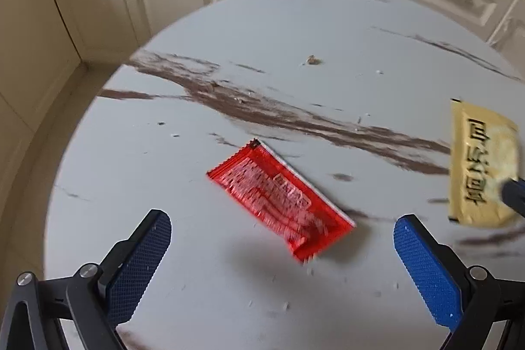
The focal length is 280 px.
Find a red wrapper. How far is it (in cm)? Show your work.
Pixel: (280, 202)
Edge pixels: (233, 155), (330, 245)
Size in pixels = √((330 - 233)² + (245 - 155)²) = 132 px
Actual size ≈ 7.6 cm
Depth = focal length × actual size / size in pixels = 280 × 7.6 / 132 = 16.1 cm
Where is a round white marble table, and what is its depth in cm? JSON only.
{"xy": [236, 310], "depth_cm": 11.8}
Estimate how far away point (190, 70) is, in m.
0.201
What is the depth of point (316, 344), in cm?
11.2
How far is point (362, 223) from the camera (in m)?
0.150
